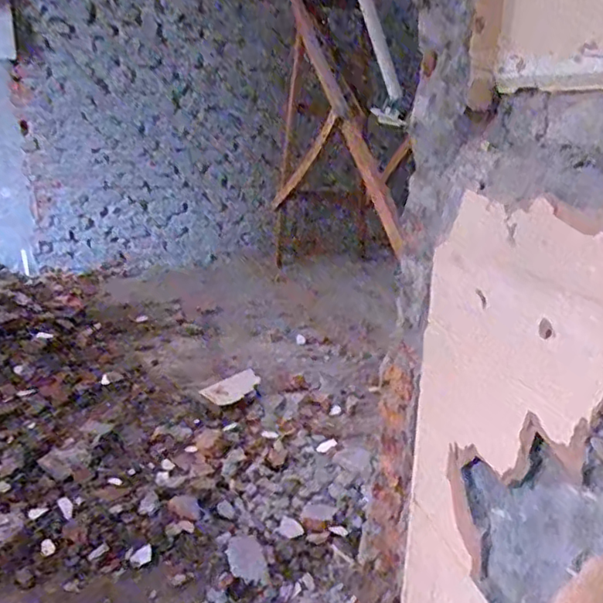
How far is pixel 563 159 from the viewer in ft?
2.087

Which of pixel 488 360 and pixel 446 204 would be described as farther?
pixel 446 204

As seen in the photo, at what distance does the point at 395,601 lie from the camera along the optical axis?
1093mm

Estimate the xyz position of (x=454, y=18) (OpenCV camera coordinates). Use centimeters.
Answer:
(21.4, -39.4, 81.7)

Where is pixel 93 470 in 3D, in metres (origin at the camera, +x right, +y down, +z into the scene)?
(-0.514, 0.417, 1.446)

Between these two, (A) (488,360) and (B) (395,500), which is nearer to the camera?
(A) (488,360)

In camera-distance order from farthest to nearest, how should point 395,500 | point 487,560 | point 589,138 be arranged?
point 395,500
point 487,560
point 589,138

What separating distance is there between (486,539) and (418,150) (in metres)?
0.566

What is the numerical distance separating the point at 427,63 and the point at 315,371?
1.417 m

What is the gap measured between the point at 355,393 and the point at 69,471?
3.025 feet

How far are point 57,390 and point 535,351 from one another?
163.7 centimetres

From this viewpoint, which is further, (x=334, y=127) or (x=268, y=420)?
(x=334, y=127)

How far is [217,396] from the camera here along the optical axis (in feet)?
5.970

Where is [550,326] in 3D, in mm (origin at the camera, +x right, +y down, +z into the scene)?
(265, 27, 624)

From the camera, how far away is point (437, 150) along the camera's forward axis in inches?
33.54

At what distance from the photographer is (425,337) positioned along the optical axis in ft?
2.970

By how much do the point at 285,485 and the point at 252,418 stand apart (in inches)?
13.70

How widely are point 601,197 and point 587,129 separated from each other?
107mm

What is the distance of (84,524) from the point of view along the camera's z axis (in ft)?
4.186

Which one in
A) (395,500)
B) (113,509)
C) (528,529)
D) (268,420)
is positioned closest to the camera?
(528,529)

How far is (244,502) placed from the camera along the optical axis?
4.543 feet

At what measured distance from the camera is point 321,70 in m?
2.346

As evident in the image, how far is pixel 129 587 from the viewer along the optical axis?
117.9 centimetres
